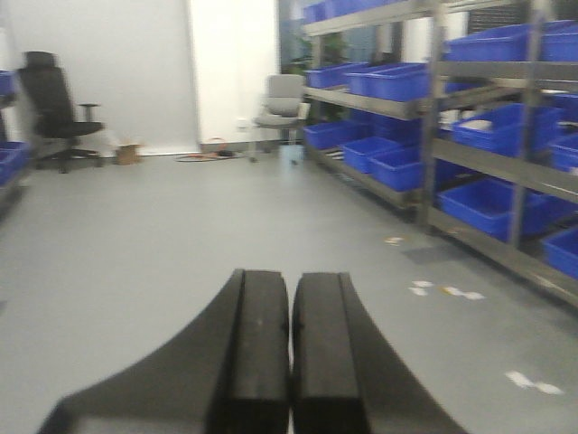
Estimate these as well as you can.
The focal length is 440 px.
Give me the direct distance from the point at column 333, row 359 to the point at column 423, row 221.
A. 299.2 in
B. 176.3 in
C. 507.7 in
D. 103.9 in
D
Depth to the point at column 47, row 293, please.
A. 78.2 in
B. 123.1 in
A
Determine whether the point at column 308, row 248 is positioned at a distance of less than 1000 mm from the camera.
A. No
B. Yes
A
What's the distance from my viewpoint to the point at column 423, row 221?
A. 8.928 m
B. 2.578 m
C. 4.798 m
B
